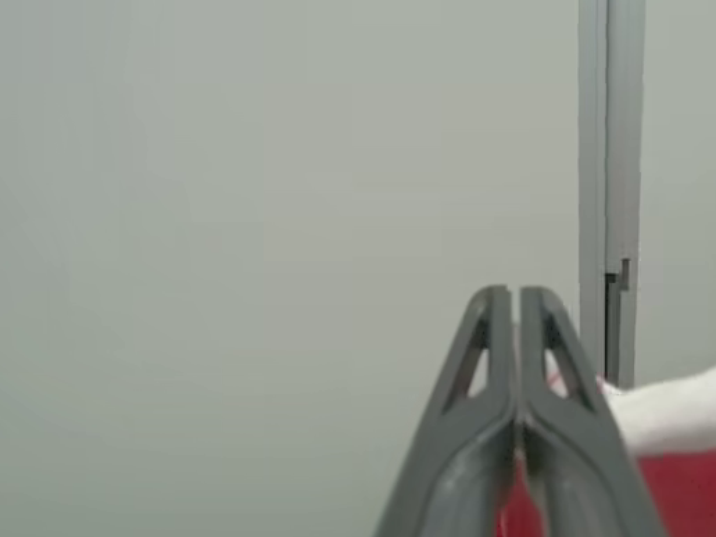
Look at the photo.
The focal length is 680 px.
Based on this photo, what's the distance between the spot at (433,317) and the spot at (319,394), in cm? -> 12.2 centimeters
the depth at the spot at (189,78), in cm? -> 57.3 centimeters
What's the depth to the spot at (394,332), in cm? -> 63.3 centimeters
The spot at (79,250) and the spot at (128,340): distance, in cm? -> 8.1 centimeters
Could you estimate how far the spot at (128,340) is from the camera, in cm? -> 61.0 centimeters
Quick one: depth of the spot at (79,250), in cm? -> 59.2 centimeters
